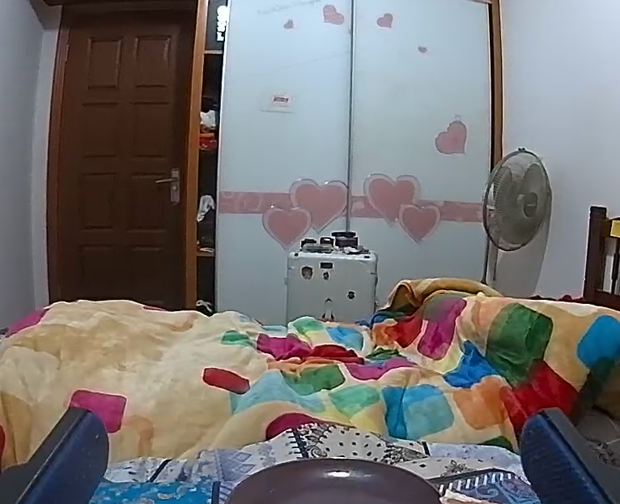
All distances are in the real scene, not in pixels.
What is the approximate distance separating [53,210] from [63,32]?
1.103 meters

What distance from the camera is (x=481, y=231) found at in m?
2.463

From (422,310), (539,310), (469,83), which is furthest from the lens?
(469,83)

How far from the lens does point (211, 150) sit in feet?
7.504

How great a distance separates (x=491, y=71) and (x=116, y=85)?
83.04 inches

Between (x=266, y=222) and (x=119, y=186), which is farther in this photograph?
(x=119, y=186)

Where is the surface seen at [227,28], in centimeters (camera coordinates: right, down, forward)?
(-39.8, -107.3, 220.5)

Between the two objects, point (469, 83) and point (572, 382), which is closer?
point (572, 382)

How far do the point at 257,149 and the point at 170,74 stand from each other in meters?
0.900

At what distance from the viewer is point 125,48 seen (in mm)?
2644

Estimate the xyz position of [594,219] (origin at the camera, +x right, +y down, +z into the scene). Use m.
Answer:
(1.094, -0.135, 1.695)

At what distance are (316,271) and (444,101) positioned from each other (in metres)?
1.138

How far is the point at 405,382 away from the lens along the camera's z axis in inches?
33.66

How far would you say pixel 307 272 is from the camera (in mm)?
1993

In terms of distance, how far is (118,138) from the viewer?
269.1cm

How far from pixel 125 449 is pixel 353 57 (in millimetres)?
2126

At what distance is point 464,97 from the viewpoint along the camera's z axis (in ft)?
7.879

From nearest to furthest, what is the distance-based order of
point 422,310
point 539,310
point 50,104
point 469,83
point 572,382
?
point 572,382 < point 539,310 < point 422,310 < point 469,83 < point 50,104

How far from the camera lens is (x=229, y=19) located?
7.225 feet

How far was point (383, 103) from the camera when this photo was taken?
2.339 meters

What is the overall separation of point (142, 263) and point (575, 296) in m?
2.261

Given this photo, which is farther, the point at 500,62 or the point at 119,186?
the point at 119,186

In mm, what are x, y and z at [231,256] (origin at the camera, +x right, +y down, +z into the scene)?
(-362, 19, 2294)
